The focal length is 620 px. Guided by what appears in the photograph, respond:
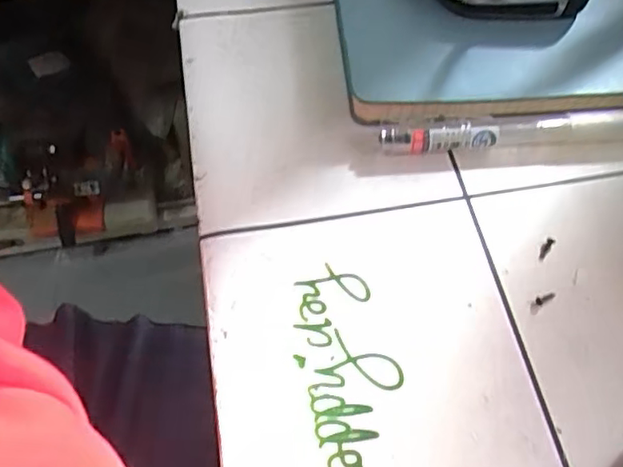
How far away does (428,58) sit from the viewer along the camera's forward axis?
0.26m

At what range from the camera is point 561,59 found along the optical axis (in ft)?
0.84

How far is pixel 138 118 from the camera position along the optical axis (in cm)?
100.1

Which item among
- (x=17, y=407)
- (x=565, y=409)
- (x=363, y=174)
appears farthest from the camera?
(x=363, y=174)

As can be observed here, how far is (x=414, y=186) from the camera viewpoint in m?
0.24

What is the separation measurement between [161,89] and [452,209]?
0.79 m

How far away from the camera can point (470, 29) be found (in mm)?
265

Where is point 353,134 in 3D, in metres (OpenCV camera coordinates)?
(0.017, -0.041, 0.253)

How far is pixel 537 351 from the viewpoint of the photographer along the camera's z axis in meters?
0.21

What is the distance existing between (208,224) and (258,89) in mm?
74

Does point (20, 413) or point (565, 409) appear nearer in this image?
point (20, 413)

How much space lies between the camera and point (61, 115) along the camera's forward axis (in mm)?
1019

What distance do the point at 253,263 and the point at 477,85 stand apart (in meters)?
0.12

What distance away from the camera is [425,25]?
0.874ft

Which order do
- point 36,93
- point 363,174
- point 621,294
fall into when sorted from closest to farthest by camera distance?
point 621,294 → point 363,174 → point 36,93

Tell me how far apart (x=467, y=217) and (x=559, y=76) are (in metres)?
0.07

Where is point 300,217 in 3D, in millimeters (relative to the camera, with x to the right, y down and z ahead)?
(-4, -6, 234)

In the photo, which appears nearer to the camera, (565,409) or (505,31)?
(565,409)

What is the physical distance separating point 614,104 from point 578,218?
5.6 centimetres

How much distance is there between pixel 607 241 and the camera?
22.8 cm

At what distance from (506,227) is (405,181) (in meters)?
0.04

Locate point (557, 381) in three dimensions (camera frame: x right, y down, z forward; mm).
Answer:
(82, 49, 202)

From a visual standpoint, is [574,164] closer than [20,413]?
No
